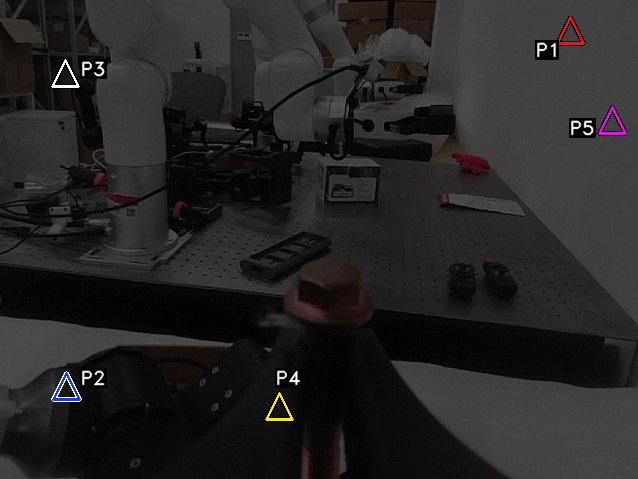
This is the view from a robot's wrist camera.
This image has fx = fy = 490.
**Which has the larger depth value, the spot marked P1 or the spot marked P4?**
The spot marked P1

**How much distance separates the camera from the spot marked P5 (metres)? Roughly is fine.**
~0.86m

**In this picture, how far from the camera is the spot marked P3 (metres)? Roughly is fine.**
~3.89m

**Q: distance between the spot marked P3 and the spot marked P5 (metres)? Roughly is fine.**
~4.09m

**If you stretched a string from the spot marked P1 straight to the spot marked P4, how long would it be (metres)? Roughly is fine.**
~1.27m

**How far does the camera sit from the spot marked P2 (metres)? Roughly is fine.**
~0.27m

